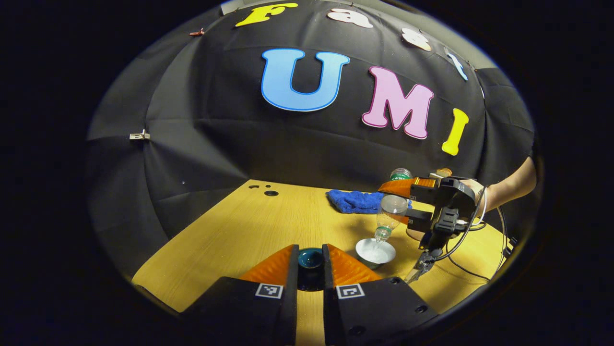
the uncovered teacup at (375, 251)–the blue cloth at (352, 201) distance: 28 centimeters
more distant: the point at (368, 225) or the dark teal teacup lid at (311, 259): the point at (368, 225)
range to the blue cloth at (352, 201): 50 centimeters
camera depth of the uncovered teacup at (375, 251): 23 centimeters
